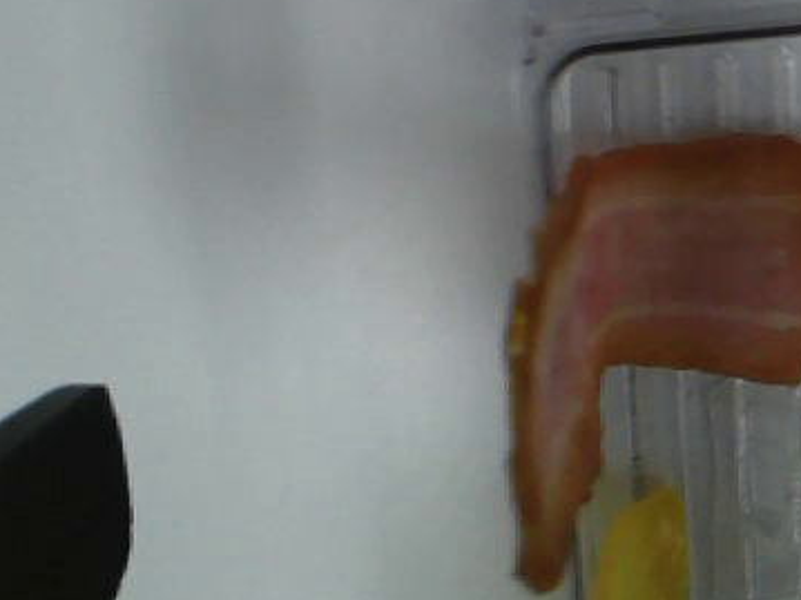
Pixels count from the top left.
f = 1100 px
How far to the left or right of where the gripper is pointing is the slice at (x=686, y=255)?
a. 2.6 centimeters to the right
b. 2.6 centimeters to the left
Answer: a
Tell me the distance from the camera to the slice at (x=686, y=255).
a. 11.3 centimeters
b. 21.2 centimeters
c. 39.6 centimeters
Answer: b
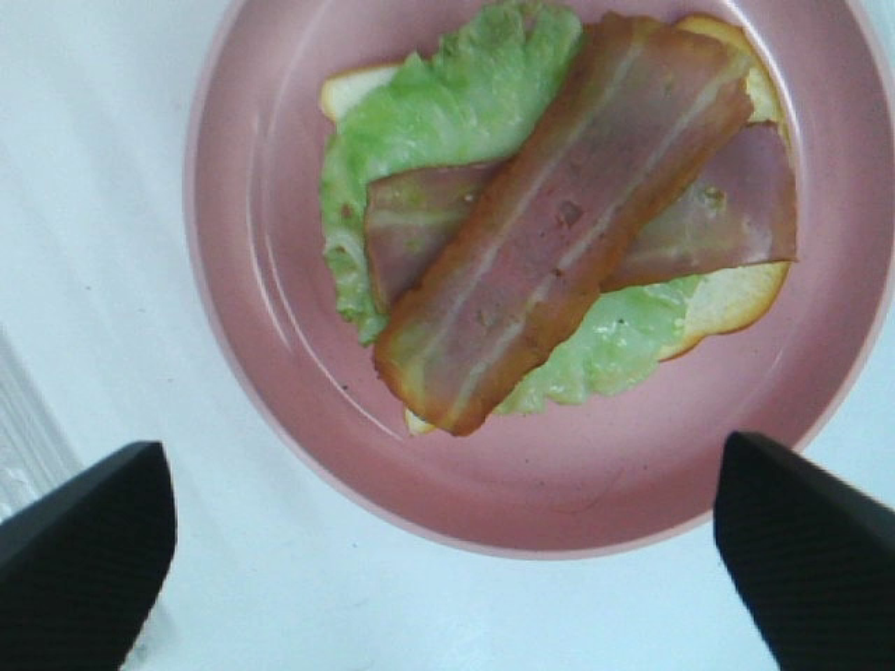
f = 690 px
How far to the left or right of where the gripper is pointing is the pink round plate at (x=610, y=474)?
a. 5.7 centimeters to the right
b. 5.7 centimeters to the left
Answer: a
Tell me the distance from the camera to the pink round plate at (x=610, y=474).
a. 23.3 centimeters
b. 13.8 centimeters
c. 8.2 centimeters
Answer: a
